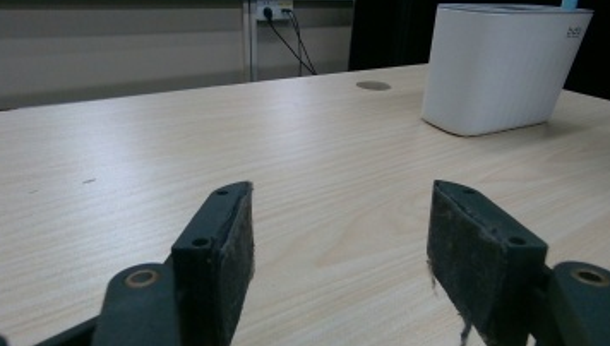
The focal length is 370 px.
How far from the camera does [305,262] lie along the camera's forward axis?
0.630 feet

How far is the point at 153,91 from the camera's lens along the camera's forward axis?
1.48 m

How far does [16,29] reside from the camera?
118.9 cm

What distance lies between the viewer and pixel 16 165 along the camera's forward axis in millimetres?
275

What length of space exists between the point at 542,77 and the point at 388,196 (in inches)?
8.99

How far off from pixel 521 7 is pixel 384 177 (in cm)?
26.1

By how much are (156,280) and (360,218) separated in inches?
6.92

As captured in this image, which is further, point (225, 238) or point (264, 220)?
point (264, 220)

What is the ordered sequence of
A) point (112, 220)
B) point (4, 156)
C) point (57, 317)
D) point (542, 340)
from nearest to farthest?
1. point (542, 340)
2. point (57, 317)
3. point (112, 220)
4. point (4, 156)

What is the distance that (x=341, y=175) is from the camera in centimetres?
27.9

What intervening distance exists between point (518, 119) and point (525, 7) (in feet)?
0.39

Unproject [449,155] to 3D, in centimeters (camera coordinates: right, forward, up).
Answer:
(12.6, 32.0, 1.5)

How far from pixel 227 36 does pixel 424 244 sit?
150.9 centimetres

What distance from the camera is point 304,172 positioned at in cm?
28.2

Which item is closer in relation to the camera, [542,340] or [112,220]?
[542,340]

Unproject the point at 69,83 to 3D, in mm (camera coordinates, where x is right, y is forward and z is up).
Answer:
(-825, 1324, 315)

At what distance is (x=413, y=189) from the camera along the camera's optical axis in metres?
0.27

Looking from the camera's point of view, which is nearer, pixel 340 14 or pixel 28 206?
pixel 28 206

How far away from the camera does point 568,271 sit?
6.5 centimetres

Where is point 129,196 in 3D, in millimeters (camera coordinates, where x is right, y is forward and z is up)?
(-114, 244, -15)

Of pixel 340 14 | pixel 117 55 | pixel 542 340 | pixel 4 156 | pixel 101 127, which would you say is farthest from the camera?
pixel 340 14

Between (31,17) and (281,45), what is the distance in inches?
35.25

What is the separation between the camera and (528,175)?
290 millimetres
